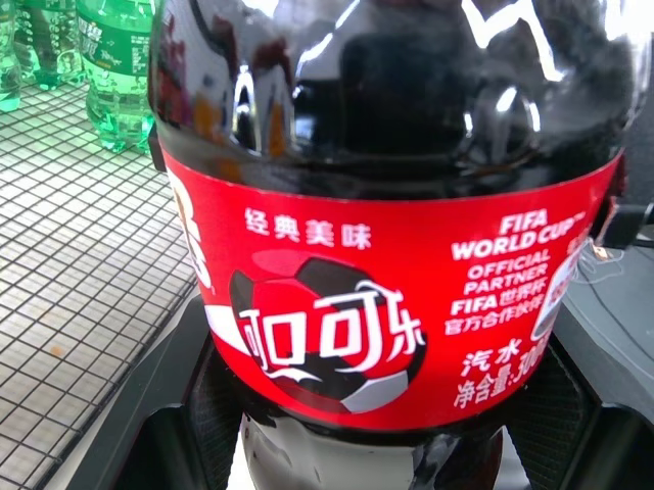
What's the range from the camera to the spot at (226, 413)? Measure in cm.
7 cm from the camera.
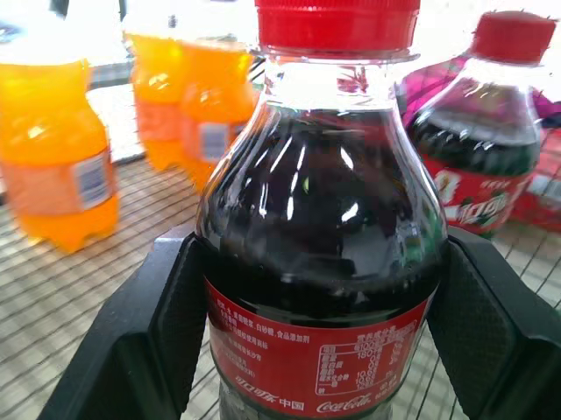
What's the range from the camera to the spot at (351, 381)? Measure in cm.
7 cm from the camera.
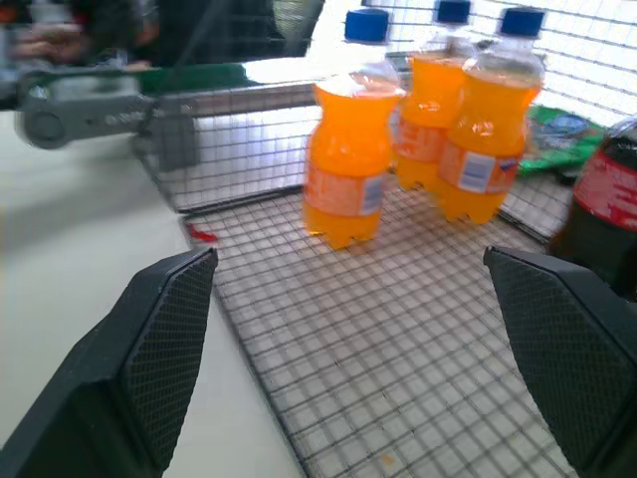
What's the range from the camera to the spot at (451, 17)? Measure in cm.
33 cm from the camera.
